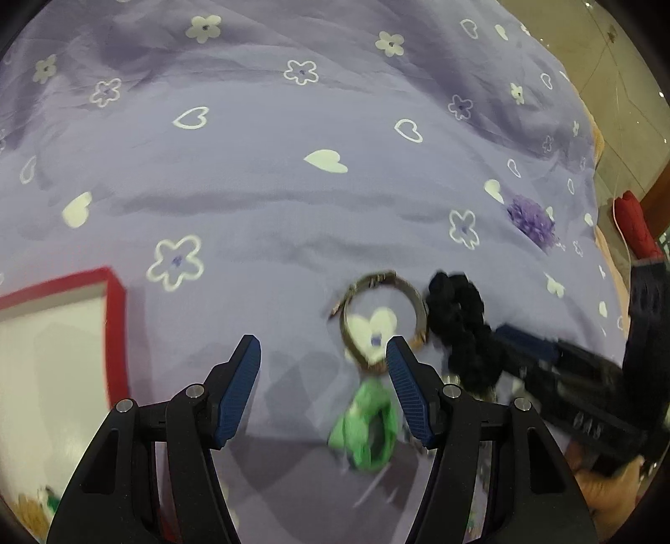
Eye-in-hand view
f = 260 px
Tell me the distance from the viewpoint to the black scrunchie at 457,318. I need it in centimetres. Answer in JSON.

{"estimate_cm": 14.8}

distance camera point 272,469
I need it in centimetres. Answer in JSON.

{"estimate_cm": 10.7}

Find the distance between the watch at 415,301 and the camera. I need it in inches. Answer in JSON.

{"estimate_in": 6.6}

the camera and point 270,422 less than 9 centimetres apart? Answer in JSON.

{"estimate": false}

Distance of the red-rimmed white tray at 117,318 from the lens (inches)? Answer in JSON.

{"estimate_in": 4.7}

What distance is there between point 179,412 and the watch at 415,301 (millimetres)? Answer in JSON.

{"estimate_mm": 151}

